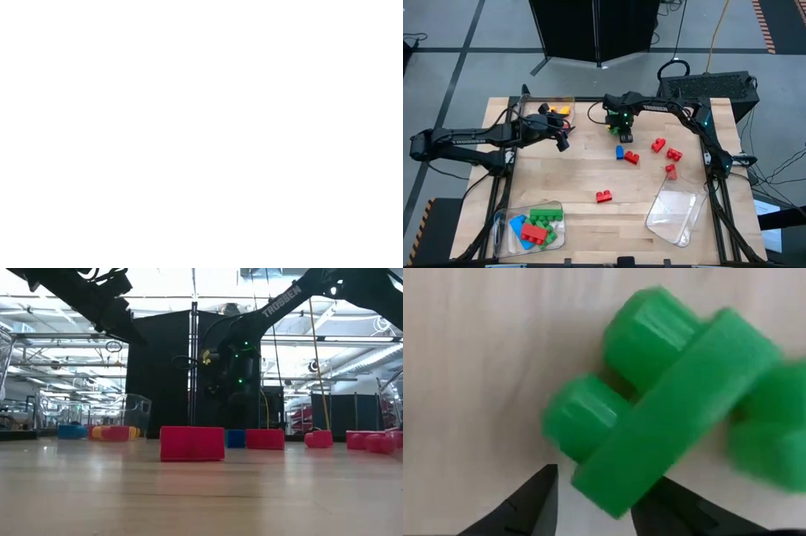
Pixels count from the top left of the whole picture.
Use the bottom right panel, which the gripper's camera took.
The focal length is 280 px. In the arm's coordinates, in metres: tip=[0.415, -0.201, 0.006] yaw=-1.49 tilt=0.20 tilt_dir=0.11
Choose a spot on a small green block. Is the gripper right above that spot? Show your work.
Small green block: pixel (674, 409)
Where the gripper would land: (591, 475)
Offset right in the image ≈ 0.017 m
Offset up in the image ≈ 0.029 m
Image right, in the arm's axes = (cos(yaw), sin(yaw)) = (cos(-1.49), sin(-1.49)) = (0.081, -0.997)
Image up, in the arm's axes = (-sin(yaw), cos(yaw)) = (0.997, 0.081)
Move = offset right * image right + offset up * image up = 0.017 * (0.081, -0.997) + 0.029 * (0.997, 0.081) = (0.030, -0.015) m
Goal = tip + move = (0.415, -0.201) + (0.030, -0.015) = (0.445, -0.216) m
Distance to move = sqrt(0.030^2 + (-0.015)^2) = 0.034 m
Lined up (within 0.02 m)? 0.034 >= 0.02, so no
